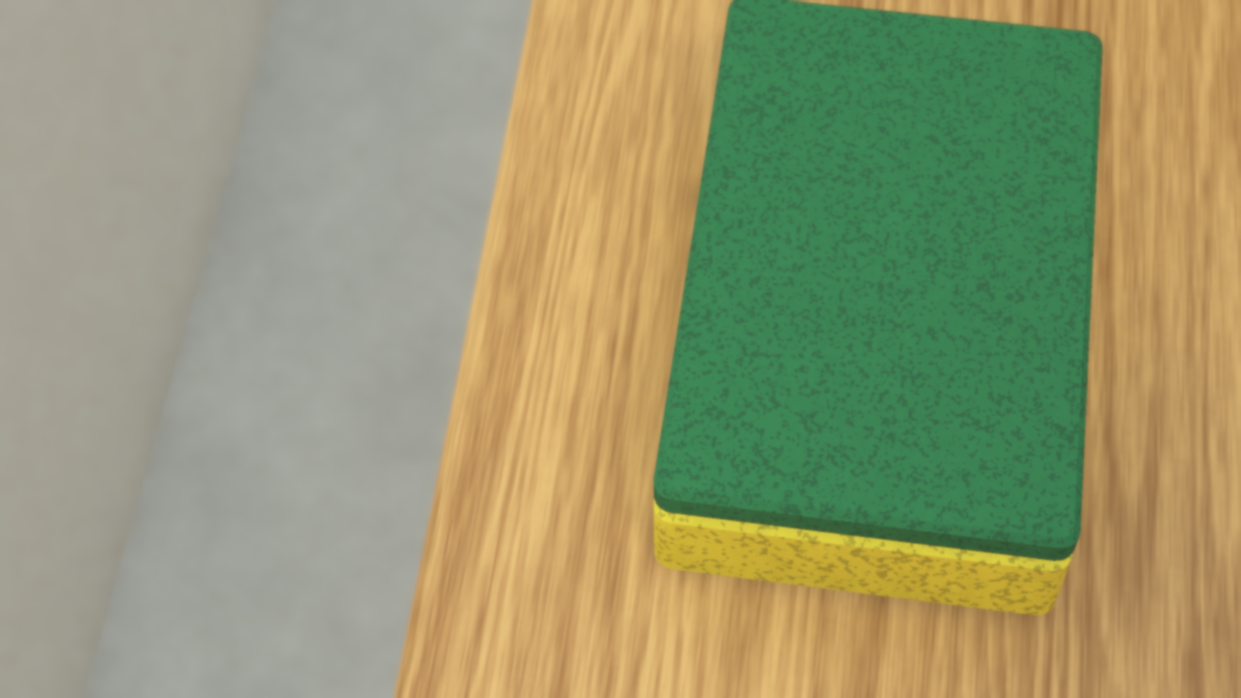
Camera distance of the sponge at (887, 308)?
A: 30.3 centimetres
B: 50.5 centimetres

A

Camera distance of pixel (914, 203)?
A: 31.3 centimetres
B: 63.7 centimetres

A

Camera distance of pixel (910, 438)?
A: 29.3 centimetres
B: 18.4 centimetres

A

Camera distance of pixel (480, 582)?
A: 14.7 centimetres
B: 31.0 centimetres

B

